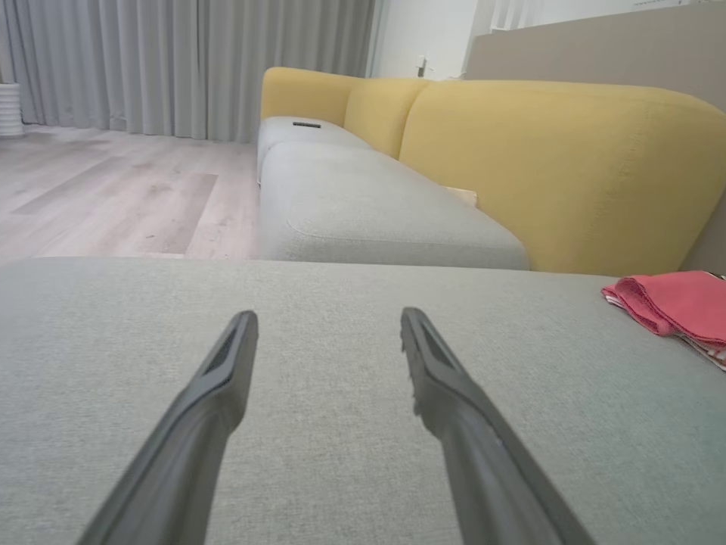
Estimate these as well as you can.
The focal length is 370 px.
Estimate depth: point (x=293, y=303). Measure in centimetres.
That's 37.1 centimetres.
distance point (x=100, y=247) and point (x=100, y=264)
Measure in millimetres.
Straight line: 988 millimetres.
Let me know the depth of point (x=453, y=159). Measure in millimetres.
It's about 1275 millimetres away.
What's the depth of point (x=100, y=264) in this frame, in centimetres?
About 40.1 centimetres from the camera.
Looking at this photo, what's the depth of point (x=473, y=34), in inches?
71.0 inches or so.
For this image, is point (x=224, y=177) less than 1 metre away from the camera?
no
